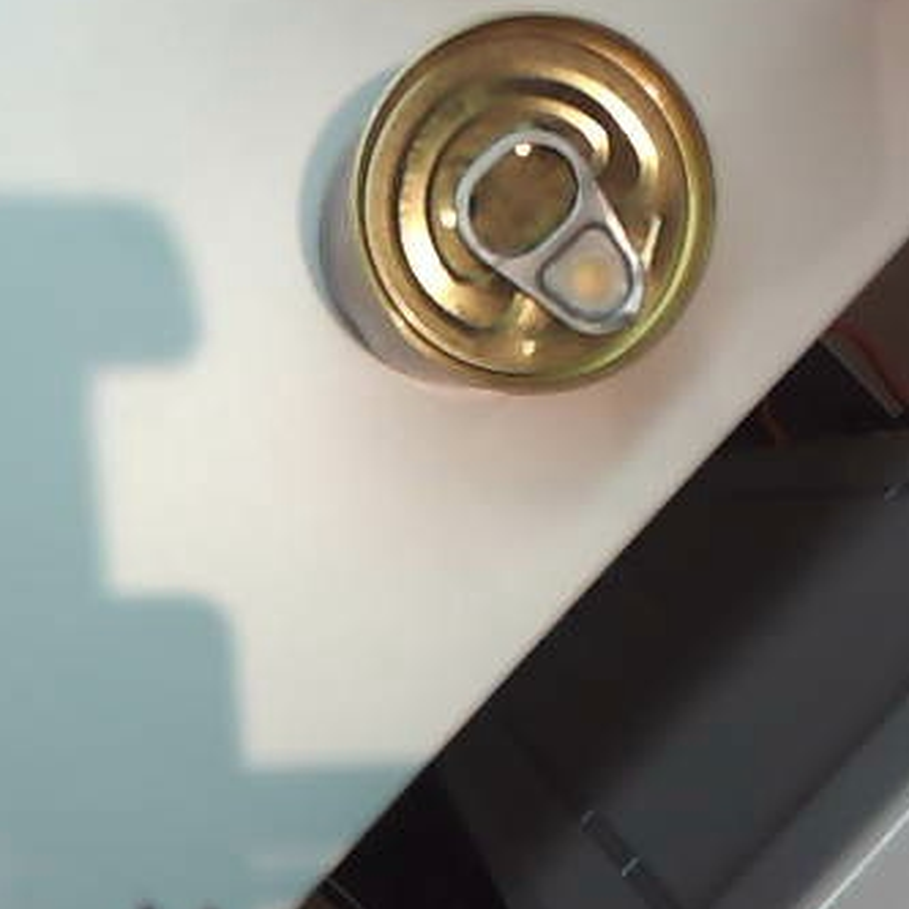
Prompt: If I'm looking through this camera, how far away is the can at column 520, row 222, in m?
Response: 0.182 metres

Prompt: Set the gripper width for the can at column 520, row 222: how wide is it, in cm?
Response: 5.5 centimetres

